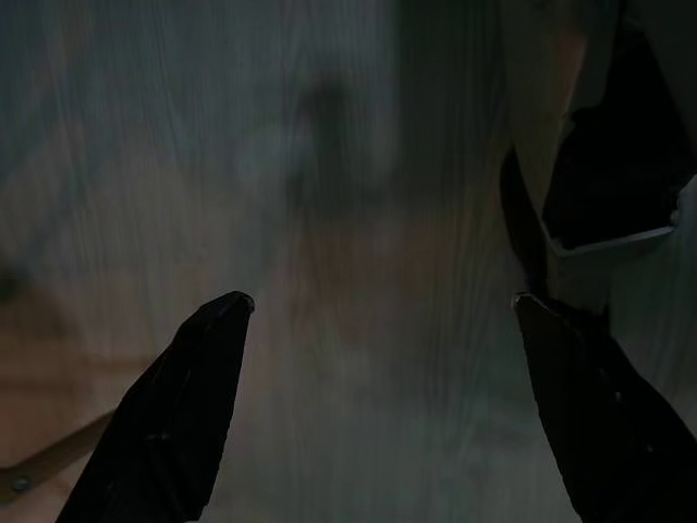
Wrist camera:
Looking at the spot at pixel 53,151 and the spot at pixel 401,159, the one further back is the spot at pixel 53,151.
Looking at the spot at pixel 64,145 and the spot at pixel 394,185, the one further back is the spot at pixel 64,145.
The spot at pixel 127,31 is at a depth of 16.5 in.
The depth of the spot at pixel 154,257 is 19.0 in.
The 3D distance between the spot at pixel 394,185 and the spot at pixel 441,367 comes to 7.2 in.
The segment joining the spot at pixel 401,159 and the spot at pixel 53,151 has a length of 14.7 in.
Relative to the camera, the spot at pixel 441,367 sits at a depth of 17.3 in.
